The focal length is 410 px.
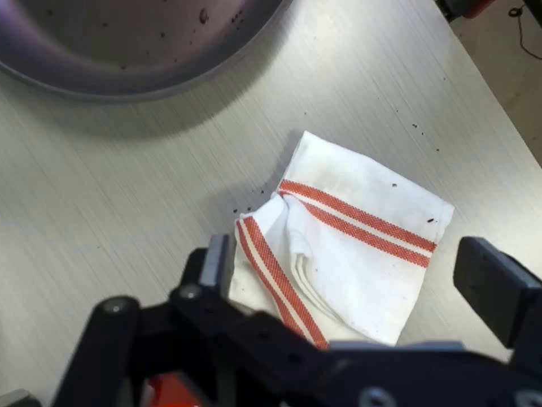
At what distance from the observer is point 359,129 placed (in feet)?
1.216

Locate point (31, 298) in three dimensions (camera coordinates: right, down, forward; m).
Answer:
(-0.221, 0.088, 0.380)

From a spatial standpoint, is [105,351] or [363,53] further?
[363,53]

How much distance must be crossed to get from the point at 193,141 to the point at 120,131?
0.219 ft

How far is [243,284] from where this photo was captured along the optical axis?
349mm

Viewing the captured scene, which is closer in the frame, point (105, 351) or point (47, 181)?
point (105, 351)

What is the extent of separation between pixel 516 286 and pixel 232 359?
9.1 cm

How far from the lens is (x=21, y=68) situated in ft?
1.071

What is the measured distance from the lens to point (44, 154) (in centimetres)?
37.4

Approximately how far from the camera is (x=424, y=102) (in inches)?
14.56

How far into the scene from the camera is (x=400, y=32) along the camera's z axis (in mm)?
368

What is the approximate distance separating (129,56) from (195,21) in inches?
2.61

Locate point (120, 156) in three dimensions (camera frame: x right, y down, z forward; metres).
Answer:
(-0.137, -0.042, 0.374)

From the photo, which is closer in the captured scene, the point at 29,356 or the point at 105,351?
the point at 105,351

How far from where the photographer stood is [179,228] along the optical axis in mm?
375

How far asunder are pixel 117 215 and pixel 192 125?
107 millimetres

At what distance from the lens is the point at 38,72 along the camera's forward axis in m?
0.332

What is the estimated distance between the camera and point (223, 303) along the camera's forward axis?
11.2cm

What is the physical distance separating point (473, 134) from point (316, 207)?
0.155 m

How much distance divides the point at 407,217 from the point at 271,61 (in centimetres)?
18.1

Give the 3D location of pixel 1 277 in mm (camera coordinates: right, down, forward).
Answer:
(-249, 68, 379)
